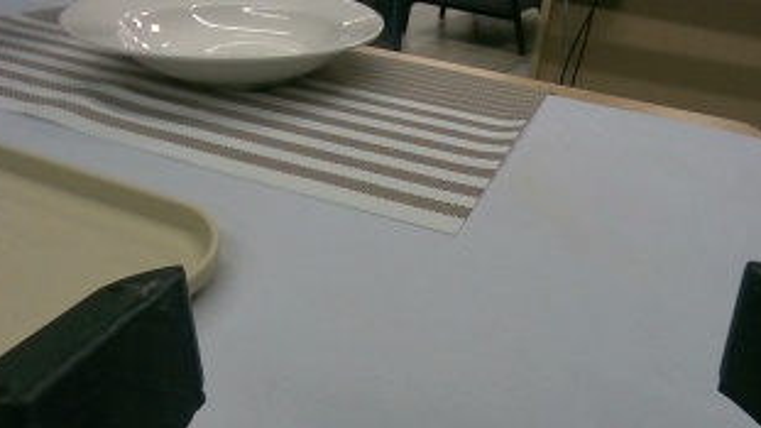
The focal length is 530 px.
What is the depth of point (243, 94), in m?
0.353
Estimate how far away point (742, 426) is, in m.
0.165
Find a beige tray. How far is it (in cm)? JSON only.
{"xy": [28, 231], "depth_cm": 21.3}
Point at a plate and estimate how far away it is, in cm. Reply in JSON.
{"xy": [216, 42], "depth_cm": 41.7}
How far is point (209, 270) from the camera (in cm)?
19.6
